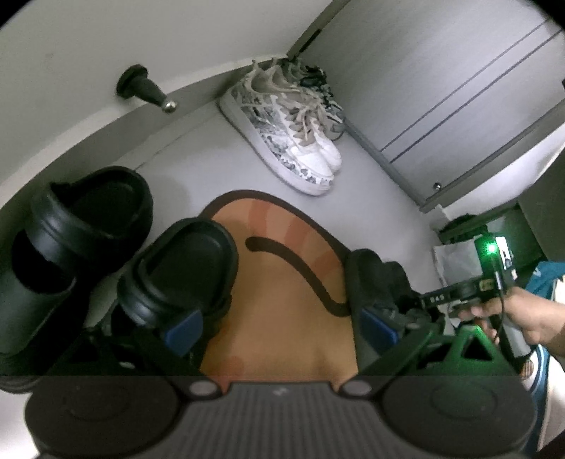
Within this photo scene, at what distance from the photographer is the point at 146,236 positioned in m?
0.26

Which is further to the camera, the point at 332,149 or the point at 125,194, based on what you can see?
the point at 332,149

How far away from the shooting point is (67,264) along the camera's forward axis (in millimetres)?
143

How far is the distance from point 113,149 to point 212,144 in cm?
18.2

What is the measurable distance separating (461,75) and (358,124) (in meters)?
0.42

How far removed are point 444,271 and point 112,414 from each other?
88.6 centimetres

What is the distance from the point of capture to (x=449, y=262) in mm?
715

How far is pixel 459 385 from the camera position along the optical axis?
0.166ft

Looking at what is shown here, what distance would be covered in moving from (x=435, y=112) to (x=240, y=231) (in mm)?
764

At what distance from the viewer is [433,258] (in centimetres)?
77.7

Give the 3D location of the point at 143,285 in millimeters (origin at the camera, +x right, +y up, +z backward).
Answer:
(-90, -24, -156)

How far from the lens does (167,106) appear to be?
22.5 centimetres

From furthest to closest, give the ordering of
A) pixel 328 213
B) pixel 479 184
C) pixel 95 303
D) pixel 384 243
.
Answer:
pixel 479 184
pixel 384 243
pixel 328 213
pixel 95 303

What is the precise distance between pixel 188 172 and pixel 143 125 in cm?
10.0

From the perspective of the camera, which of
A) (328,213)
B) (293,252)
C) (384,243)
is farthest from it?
(384,243)

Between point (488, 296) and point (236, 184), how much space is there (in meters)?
0.42

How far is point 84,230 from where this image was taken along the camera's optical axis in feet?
0.46

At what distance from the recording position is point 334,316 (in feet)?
1.29

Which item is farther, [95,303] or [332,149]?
[332,149]

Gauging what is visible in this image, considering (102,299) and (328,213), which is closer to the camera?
(102,299)

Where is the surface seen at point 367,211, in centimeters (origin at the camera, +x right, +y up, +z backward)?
(21.5, 9.3, -61.9)

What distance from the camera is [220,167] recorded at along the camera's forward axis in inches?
15.90

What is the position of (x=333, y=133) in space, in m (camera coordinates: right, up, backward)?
(0.138, 0.300, -0.626)
